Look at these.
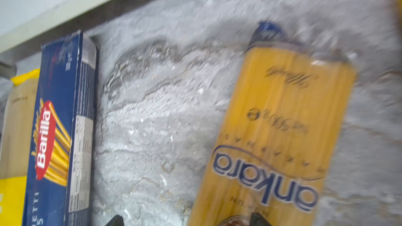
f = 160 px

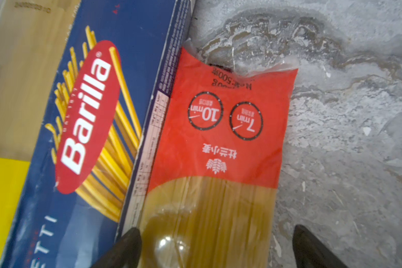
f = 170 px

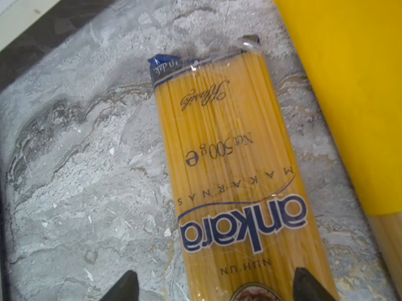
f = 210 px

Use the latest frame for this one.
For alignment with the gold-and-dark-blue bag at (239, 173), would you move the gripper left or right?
right
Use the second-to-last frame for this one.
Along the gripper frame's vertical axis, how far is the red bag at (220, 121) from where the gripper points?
5.3 centimetres up
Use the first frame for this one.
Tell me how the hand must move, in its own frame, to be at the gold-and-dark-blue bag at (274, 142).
7.3 centimetres to the right, 2.7 centimetres up, 4.5 centimetres forward
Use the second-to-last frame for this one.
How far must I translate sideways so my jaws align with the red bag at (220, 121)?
0.5 centimetres to the right
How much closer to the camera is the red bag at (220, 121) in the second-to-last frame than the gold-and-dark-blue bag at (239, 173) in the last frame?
3.0 centimetres
